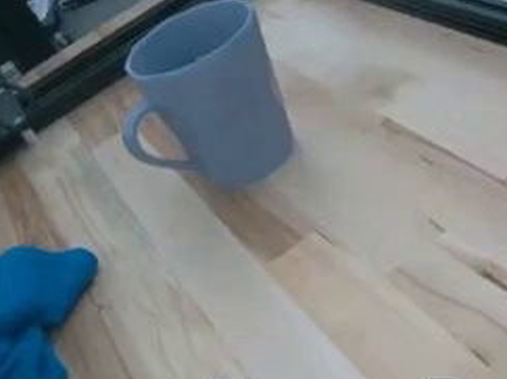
the grey-blue mug, width
[metres] Answer: approximately 0.101 meters
How far is the grey-blue mug from me, looking through this camera? [metres] Answer: approximately 0.408 meters
